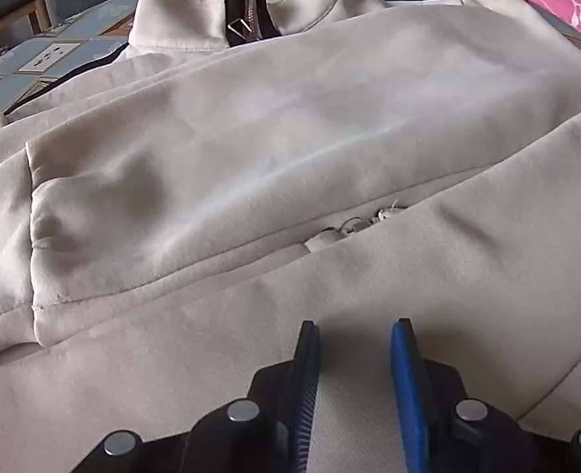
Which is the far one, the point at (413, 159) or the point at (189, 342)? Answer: point at (413, 159)
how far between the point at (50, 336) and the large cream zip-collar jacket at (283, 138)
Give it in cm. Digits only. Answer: 13.5
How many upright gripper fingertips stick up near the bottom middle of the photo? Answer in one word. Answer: Two
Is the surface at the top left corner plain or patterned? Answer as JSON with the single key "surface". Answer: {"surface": "patterned"}
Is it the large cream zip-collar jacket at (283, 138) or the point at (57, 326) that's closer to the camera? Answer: point at (57, 326)
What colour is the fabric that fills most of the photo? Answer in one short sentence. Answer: The fabric is beige.
